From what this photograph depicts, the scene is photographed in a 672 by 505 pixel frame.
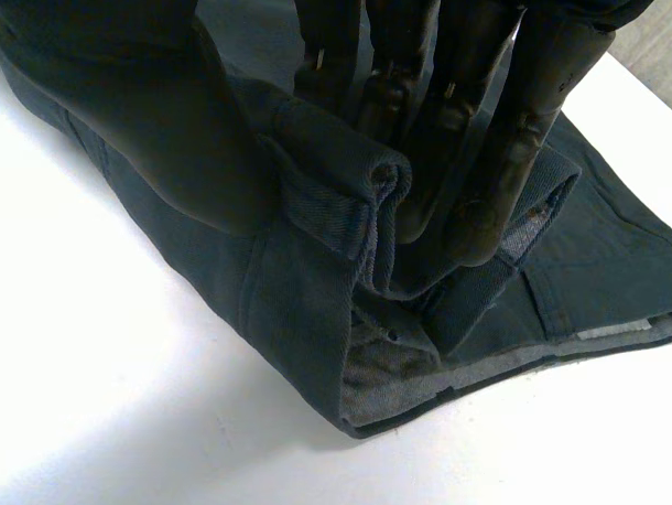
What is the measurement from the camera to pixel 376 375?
0.542 feet

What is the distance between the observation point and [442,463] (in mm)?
163

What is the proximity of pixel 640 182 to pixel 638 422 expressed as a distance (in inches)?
10.54

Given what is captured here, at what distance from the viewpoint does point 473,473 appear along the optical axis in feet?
0.543

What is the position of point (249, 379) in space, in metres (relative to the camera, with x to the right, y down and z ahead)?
(-0.031, 0.046, 0.157)

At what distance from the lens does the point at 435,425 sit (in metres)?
0.171

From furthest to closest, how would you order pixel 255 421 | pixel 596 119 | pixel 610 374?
pixel 596 119
pixel 610 374
pixel 255 421

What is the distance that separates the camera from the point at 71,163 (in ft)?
0.602

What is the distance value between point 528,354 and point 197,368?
0.148 metres

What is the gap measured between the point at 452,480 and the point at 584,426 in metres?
0.080

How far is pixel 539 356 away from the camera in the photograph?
20.6 cm

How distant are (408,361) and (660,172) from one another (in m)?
0.406

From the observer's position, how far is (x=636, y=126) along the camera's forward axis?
479 mm

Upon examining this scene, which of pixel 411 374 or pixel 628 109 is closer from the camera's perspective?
pixel 411 374

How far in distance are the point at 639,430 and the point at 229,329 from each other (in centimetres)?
20.2

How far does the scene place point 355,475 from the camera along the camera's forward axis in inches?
5.92

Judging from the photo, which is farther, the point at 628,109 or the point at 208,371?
the point at 628,109

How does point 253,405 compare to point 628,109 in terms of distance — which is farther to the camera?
point 628,109

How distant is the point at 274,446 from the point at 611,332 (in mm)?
192

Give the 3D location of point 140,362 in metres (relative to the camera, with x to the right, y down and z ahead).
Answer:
(-0.067, 0.038, 0.148)

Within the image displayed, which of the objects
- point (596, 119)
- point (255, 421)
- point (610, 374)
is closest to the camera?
point (255, 421)

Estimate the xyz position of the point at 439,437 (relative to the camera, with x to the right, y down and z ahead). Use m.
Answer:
(0.040, 0.072, 0.169)

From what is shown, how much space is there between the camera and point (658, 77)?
1.932 feet
